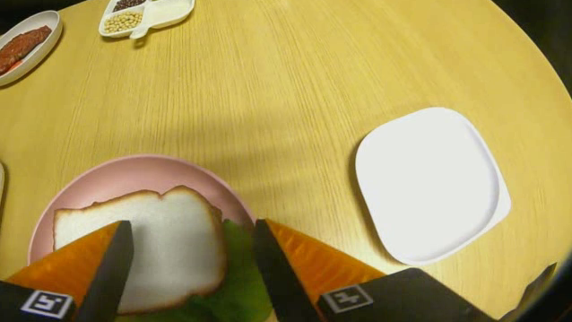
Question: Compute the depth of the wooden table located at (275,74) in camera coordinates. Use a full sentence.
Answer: Along the camera's viewing axis, the wooden table located at (275,74) is 28.6 centimeters out.

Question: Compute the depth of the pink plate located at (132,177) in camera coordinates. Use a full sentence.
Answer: Along the camera's viewing axis, the pink plate located at (132,177) is 22.0 centimeters out.

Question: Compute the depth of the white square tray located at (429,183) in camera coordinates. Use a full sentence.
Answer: Along the camera's viewing axis, the white square tray located at (429,183) is 22.2 centimeters out.

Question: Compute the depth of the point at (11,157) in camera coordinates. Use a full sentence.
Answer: Along the camera's viewing axis, the point at (11,157) is 23.2 centimeters out.

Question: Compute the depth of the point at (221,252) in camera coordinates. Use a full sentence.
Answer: Along the camera's viewing axis, the point at (221,252) is 17.9 centimeters out.

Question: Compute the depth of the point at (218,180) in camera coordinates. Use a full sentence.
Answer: Along the camera's viewing axis, the point at (218,180) is 20.7 centimeters out.

